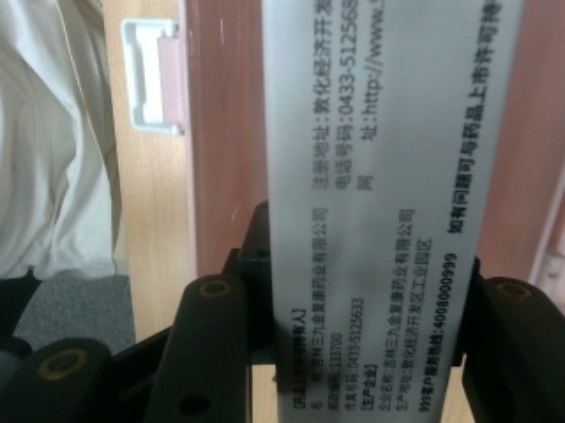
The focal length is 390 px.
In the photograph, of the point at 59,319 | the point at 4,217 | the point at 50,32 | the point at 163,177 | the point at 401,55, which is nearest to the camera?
the point at 401,55

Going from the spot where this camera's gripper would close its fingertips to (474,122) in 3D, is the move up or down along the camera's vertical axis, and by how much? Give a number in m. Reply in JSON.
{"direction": "up", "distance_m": 0.020}

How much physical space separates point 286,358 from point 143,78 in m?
0.143

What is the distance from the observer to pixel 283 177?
0.060m

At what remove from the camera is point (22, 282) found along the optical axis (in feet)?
1.595

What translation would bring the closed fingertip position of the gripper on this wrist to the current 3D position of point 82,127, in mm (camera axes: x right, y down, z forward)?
(-169, -71, 192)

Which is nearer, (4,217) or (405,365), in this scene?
(405,365)

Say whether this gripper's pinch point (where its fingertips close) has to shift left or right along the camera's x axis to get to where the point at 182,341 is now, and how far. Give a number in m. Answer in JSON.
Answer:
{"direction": "left", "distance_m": 0.031}

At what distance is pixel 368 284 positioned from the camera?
67 mm

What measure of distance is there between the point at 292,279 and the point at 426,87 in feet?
0.125

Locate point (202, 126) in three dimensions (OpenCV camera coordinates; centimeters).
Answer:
(-3.4, -3.7, 16.6)

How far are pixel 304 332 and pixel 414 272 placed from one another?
23 mm

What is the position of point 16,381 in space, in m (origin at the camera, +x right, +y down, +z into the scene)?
(-0.037, 0.024, 0.056)

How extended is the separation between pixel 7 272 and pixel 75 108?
0.690 ft

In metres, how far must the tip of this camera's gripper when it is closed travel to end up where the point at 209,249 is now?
0.095

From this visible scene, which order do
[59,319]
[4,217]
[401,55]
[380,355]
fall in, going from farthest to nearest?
[59,319] > [4,217] > [380,355] > [401,55]

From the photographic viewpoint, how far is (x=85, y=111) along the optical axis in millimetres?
302

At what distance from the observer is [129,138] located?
22.3cm

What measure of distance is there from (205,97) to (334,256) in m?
0.122

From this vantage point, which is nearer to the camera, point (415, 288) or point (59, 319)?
point (415, 288)

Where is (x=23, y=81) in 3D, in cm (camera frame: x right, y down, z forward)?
(-18.6, -9.4, 28.6)

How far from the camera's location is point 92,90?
298 mm

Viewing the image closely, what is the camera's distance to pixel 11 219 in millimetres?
337

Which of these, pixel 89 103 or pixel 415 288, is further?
pixel 89 103

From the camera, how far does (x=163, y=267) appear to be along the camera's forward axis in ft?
0.848

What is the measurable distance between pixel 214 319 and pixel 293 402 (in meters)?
0.029

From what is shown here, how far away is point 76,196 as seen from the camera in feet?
1.126
